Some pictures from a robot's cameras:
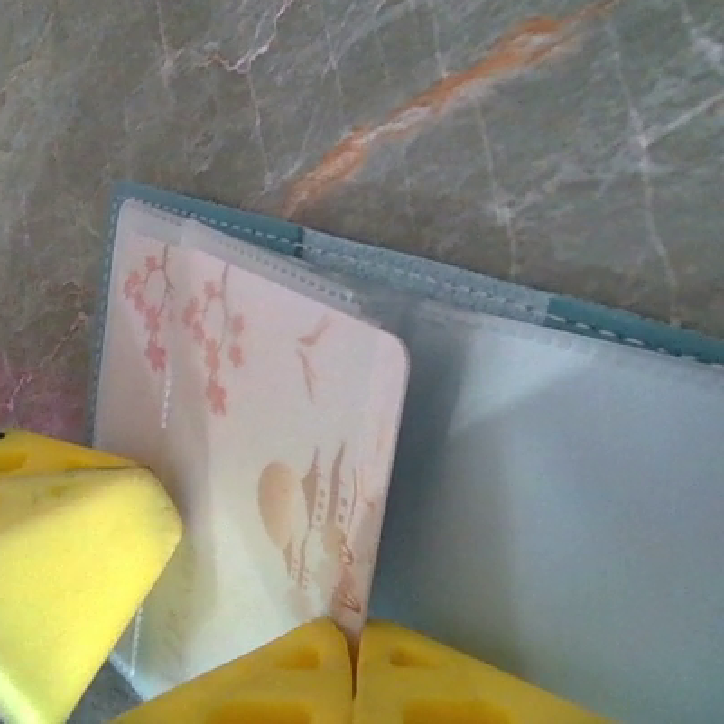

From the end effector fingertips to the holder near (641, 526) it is 40 mm.
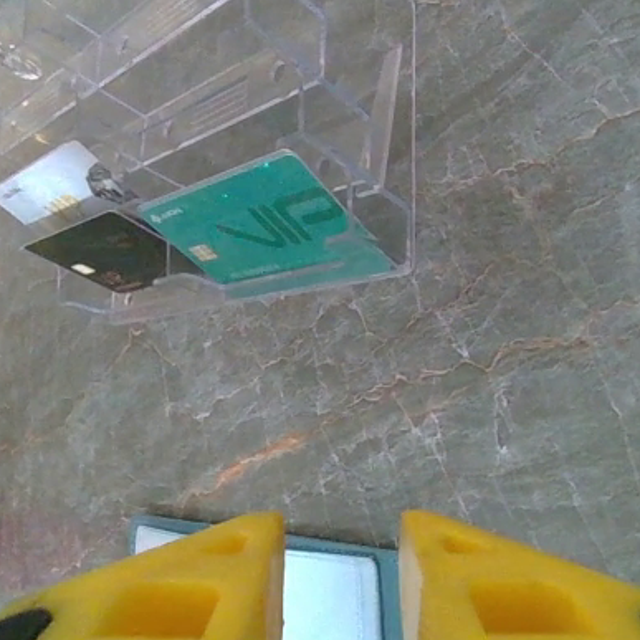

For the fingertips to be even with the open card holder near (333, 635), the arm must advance 69 mm.
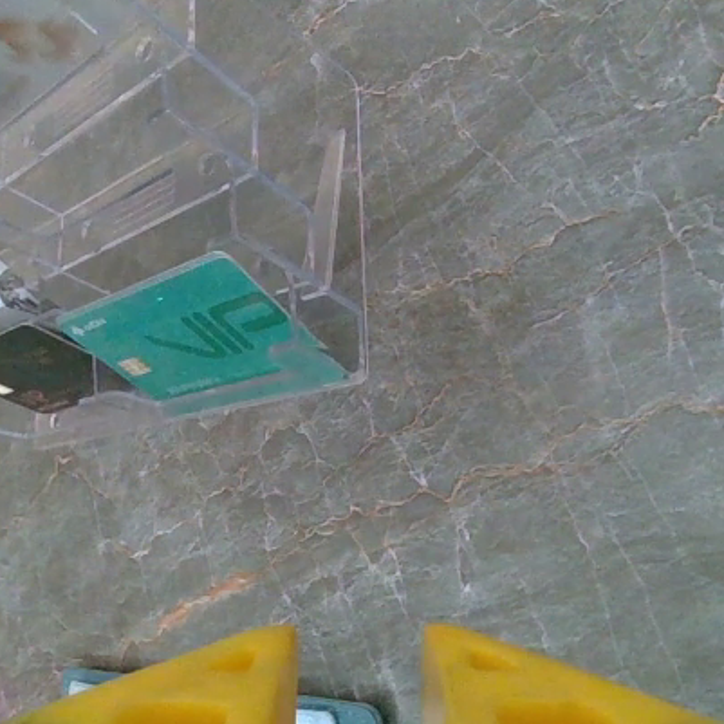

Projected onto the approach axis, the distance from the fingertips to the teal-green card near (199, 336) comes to 130 mm.
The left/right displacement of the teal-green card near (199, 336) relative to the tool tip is 49 mm left.
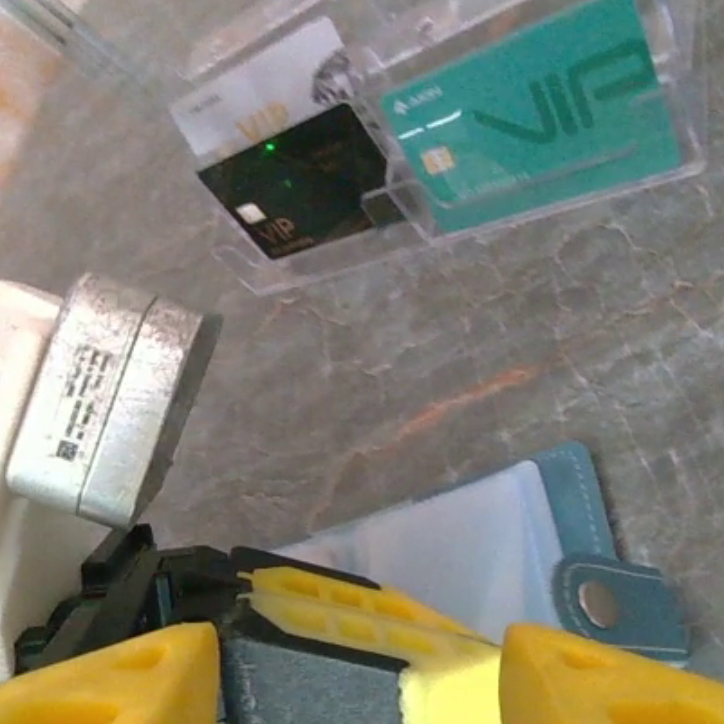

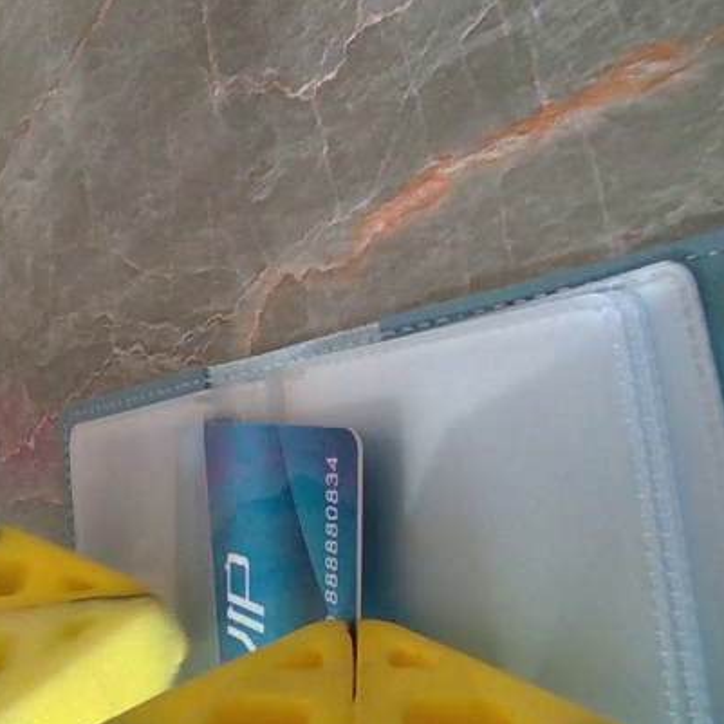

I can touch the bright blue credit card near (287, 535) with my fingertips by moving 11 mm left, 8 mm up and 16 mm forward.
